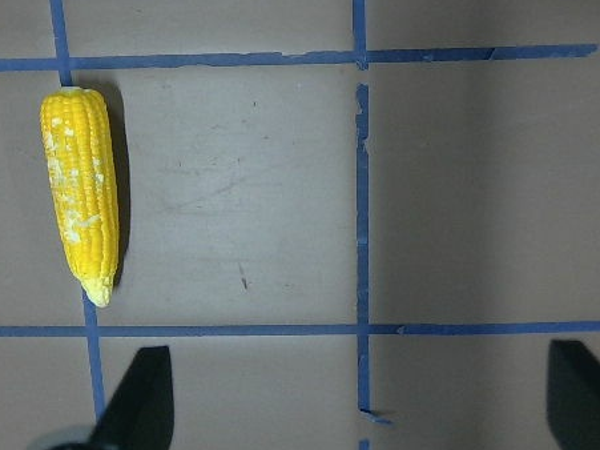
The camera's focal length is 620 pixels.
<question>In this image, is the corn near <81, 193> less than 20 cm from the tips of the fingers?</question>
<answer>Nope</answer>
